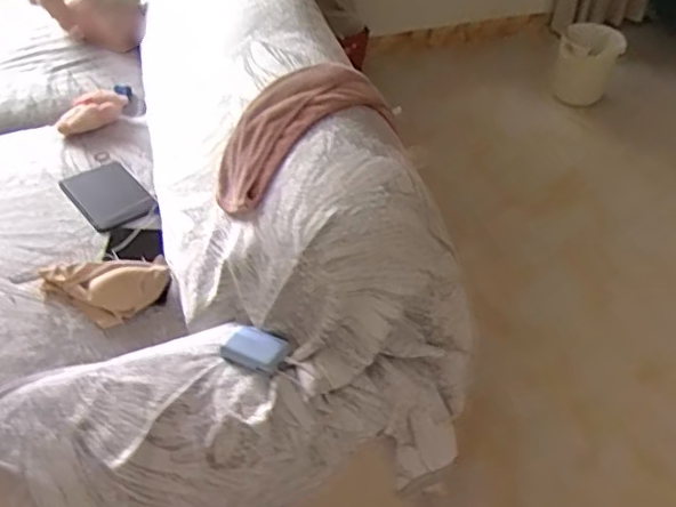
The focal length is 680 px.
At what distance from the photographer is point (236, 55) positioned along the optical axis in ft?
5.03

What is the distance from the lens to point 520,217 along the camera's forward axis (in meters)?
2.40

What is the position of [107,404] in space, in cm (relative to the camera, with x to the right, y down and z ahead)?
(-37.9, 24.9, 111.3)

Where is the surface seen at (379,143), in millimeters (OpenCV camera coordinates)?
(76, -201, 1234)

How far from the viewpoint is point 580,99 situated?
2665 millimetres

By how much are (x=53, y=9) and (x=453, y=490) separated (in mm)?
2036

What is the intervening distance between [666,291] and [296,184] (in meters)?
1.62

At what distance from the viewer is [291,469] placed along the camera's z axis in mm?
1117

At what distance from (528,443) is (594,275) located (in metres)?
0.83

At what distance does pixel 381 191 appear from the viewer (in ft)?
3.72

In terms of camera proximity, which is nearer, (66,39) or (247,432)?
(247,432)

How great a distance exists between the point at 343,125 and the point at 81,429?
27.44 inches

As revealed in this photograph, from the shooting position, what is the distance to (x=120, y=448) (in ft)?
3.48

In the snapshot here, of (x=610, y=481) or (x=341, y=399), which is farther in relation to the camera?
(x=610, y=481)

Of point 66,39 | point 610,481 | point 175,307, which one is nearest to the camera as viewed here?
point 175,307

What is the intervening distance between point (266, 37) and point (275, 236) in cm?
56.7

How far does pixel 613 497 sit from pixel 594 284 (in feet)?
2.65

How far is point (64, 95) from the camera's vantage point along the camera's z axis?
7.050ft

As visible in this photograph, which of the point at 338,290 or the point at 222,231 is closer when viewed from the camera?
the point at 338,290

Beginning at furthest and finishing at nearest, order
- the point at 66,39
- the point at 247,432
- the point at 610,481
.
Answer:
1. the point at 66,39
2. the point at 610,481
3. the point at 247,432

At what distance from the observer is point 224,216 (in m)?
1.36

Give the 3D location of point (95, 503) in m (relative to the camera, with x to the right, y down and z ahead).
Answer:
(-0.373, 0.384, 1.041)

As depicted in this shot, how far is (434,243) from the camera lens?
1145 mm
